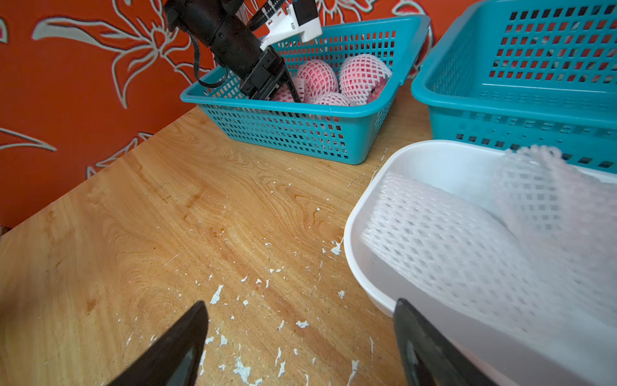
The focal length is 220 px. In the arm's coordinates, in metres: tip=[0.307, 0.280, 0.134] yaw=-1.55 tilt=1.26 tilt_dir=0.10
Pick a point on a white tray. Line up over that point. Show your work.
White tray: at (361, 214)
Going straight down, the gripper lands at: (336, 363)
Error right in the image ≈ 0.039 m
Error up in the image ≈ 0.085 m
Image right, in the arm's axes = (cos(yaw), sin(yaw)) = (cos(-1.55), sin(-1.55)) = (0.021, -1.000)
Image up, in the arm's axes = (-sin(yaw), cos(yaw)) = (1.000, 0.021)
Move = error right * image right + error up * image up = 0.039 * (0.021, -1.000) + 0.085 * (1.000, 0.021) = (0.086, -0.037) m
Target = tip + move = (0.307, 0.280) + (0.086, -0.037) = (0.393, 0.243) m
Length of the move = sqrt(0.086^2 + (-0.037)^2) = 0.094 m
Lined up before the move (within 0.02 m)? 0.094 >= 0.02, so no
